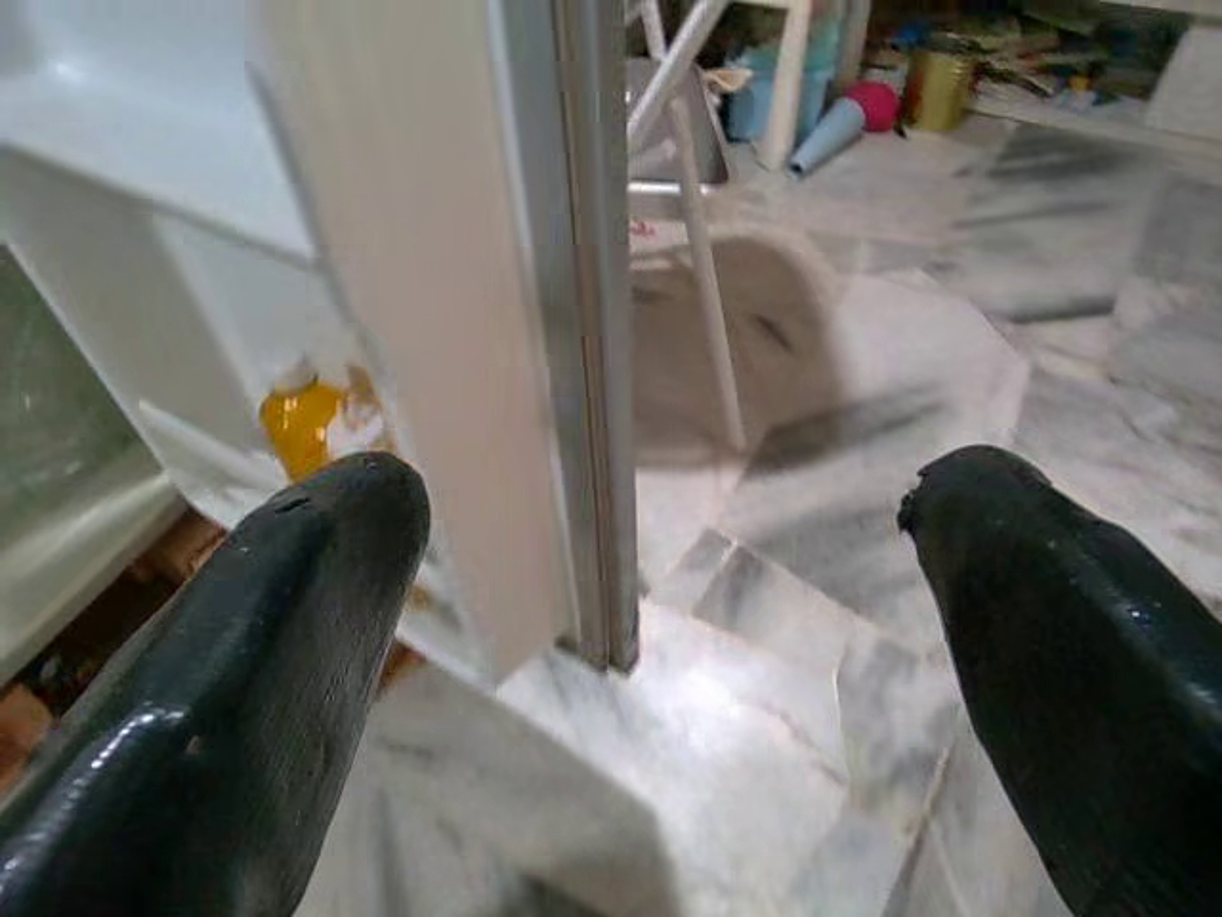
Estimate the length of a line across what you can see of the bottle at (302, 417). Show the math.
Actual span ≈ 5.8 cm
Edge pixels: (269, 438), (342, 392)
Apparent span = √((342 - 269)² + (438 - 392)²) = 86 px
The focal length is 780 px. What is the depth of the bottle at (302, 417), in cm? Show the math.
Depth = focal length × actual span / apparent span = 780 × 5.8 / 86 = 52.6 cm
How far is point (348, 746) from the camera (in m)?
0.083
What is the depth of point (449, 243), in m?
0.345
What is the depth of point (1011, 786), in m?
0.081
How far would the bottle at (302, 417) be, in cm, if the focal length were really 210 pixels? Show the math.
Depth = focal length × actual span / apparent span = 210 × 5.8 / 86 = 14.2 cm
